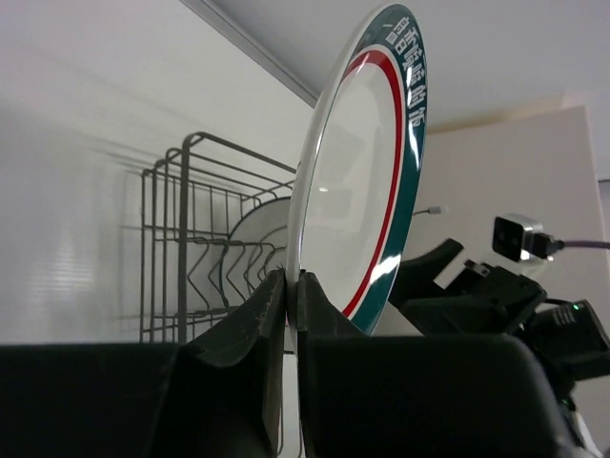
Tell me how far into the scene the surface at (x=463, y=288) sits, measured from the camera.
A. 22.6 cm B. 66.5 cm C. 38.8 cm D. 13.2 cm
C
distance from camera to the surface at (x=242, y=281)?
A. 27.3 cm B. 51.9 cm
B
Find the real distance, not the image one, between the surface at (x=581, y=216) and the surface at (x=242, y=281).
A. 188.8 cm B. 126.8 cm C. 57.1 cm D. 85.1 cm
D
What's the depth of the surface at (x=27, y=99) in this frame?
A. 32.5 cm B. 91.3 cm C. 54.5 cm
A
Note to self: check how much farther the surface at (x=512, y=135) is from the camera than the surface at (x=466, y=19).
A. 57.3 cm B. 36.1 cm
B
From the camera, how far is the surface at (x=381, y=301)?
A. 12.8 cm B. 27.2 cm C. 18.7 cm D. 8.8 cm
B
